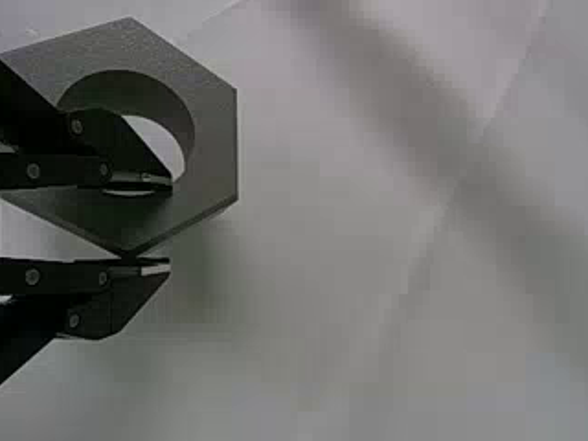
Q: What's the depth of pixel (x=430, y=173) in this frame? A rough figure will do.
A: ~38 cm
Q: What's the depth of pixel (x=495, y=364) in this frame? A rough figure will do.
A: ~31 cm
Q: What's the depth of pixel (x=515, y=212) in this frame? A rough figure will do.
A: ~40 cm
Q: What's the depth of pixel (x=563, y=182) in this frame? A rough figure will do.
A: ~46 cm
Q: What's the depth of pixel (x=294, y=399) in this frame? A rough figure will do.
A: ~25 cm
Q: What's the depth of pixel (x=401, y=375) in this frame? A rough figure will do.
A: ~28 cm
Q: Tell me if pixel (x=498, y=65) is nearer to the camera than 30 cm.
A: no
